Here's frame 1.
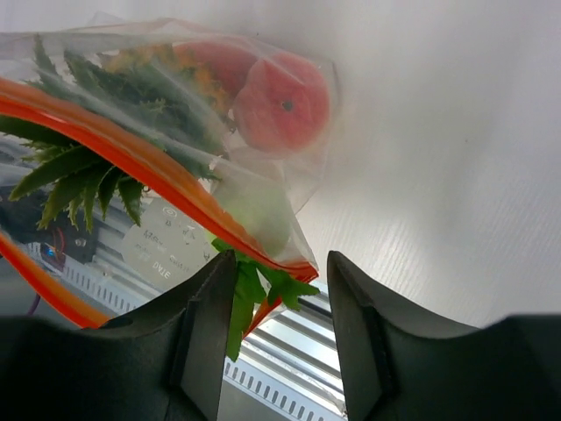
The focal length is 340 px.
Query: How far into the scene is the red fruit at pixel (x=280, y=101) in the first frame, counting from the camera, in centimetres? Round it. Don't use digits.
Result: Thirty-two centimetres.
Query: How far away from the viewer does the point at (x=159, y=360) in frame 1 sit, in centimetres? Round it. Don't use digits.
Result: Six centimetres.
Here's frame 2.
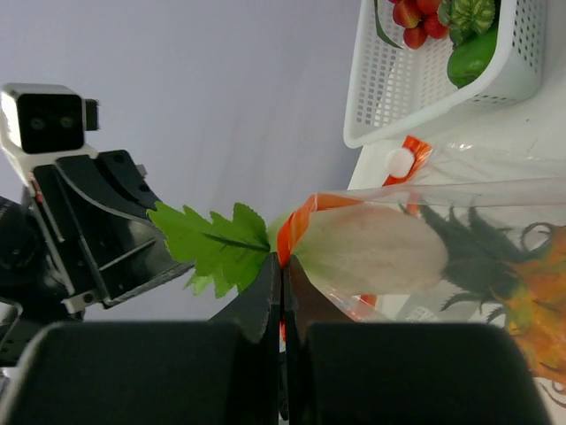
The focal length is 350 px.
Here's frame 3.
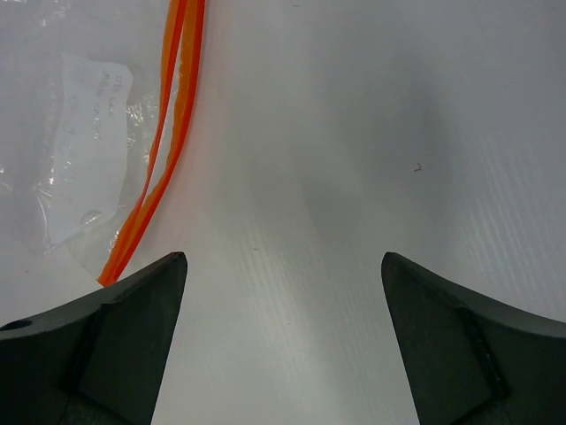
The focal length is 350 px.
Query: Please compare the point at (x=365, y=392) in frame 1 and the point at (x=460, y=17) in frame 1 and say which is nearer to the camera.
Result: The point at (x=365, y=392) in frame 1.
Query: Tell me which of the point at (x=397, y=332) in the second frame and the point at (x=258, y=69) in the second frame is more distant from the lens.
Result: The point at (x=258, y=69) in the second frame.
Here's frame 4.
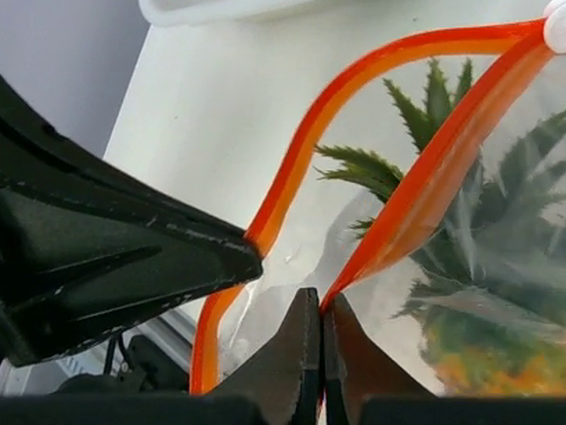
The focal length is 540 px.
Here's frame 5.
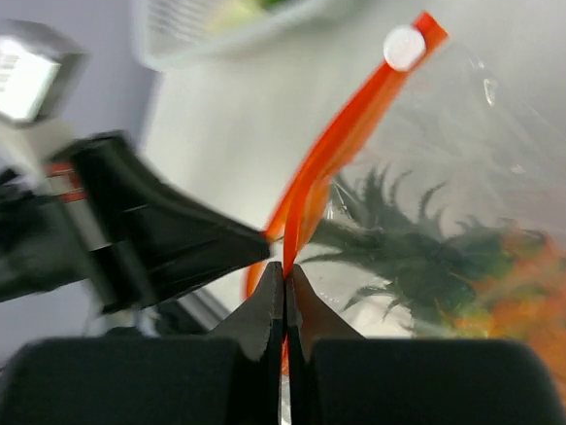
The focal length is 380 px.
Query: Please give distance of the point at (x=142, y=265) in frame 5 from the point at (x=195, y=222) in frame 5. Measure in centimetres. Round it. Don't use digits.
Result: Four centimetres.
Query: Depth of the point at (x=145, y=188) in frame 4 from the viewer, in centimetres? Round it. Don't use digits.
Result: Nineteen centimetres.
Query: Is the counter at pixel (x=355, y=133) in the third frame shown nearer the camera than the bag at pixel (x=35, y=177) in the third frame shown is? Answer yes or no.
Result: Yes.
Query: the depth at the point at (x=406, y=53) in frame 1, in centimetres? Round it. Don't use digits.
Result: Twenty-nine centimetres.
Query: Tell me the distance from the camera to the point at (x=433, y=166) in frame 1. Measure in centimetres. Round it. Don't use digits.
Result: Twenty-nine centimetres.
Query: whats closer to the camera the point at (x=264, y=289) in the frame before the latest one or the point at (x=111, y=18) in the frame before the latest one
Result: The point at (x=264, y=289) in the frame before the latest one.
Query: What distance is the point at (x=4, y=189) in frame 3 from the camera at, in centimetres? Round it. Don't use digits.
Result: Thirty centimetres.
